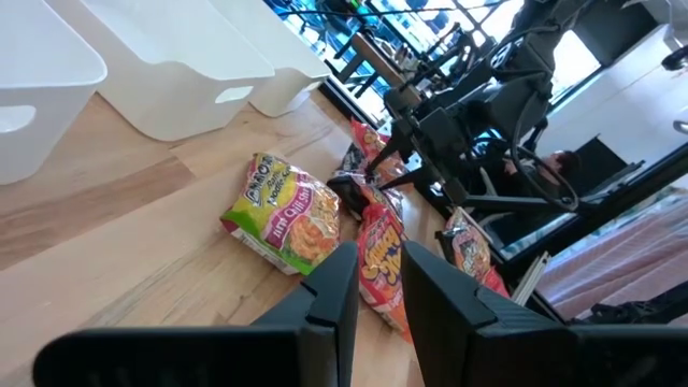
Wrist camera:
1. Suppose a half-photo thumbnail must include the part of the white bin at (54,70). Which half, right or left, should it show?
left
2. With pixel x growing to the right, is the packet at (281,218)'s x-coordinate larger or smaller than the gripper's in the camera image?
smaller
